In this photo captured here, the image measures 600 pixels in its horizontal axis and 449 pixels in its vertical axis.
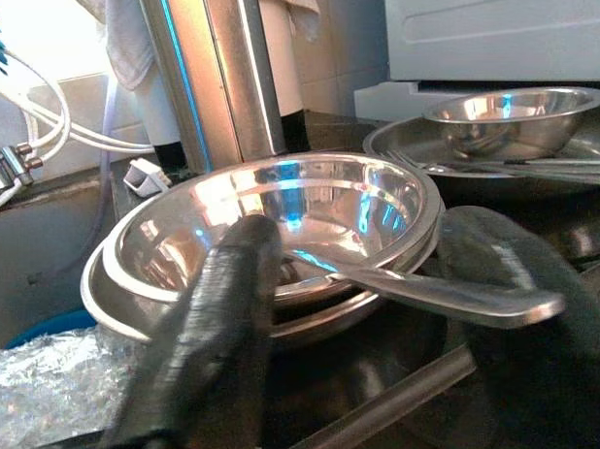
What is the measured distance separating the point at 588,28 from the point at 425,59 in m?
0.172

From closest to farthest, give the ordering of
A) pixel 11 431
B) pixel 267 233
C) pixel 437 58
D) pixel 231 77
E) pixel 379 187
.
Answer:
pixel 267 233, pixel 11 431, pixel 379 187, pixel 231 77, pixel 437 58

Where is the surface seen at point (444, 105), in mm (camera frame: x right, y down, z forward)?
(128, -106, 339)

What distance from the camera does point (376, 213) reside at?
195 mm

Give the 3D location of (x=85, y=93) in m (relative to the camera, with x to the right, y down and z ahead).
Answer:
(-0.286, -0.175, 0.501)

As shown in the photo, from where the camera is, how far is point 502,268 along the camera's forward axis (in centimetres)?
7.0

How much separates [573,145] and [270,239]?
0.296 metres

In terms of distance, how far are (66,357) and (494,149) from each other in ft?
0.931

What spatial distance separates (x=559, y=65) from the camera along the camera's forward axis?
0.340 metres

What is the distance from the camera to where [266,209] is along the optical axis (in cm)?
22.2

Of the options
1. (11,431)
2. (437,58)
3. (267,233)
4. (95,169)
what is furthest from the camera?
(95,169)

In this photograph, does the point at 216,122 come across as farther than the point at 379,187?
Yes

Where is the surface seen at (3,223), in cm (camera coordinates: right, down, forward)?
(-36.7, -0.1, 46.5)

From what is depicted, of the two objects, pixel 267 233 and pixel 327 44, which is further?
pixel 327 44

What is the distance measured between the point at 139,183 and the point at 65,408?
0.309m

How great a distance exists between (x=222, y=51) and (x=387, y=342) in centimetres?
30.0

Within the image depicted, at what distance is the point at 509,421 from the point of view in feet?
0.237

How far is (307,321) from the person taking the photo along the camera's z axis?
0.132 meters

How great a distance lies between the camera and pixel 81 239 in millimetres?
510

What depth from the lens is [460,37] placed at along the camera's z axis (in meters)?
0.413

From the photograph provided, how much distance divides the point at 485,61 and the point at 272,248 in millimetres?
414

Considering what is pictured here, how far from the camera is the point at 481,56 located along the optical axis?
400 mm

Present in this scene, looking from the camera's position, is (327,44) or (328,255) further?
(327,44)
